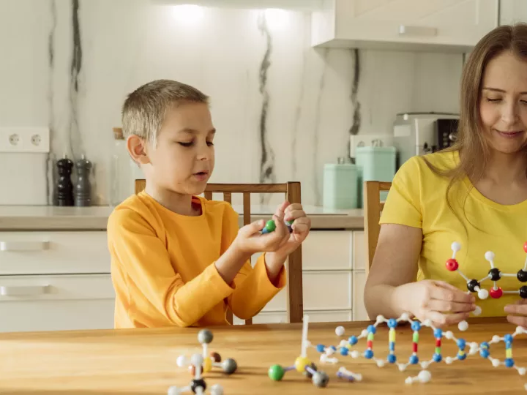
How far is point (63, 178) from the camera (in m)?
2.895
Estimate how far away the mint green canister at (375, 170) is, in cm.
303.5
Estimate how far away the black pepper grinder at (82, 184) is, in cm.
290.0
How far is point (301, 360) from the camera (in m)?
0.939
